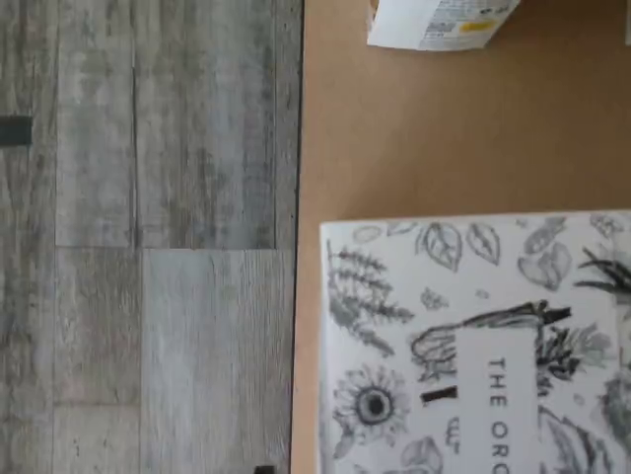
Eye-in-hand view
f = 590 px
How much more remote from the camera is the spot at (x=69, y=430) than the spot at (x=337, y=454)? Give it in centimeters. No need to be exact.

25 cm

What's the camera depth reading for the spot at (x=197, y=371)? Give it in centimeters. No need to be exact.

37 cm

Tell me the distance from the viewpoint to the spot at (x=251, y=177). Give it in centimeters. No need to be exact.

37 cm

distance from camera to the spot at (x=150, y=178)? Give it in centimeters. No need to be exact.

37 cm

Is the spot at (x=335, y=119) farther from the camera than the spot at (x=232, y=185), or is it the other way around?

the spot at (x=232, y=185)

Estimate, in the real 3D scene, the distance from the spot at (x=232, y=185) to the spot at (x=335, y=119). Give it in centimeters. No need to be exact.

10 cm

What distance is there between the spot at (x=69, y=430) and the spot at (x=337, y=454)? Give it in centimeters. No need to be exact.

31 cm

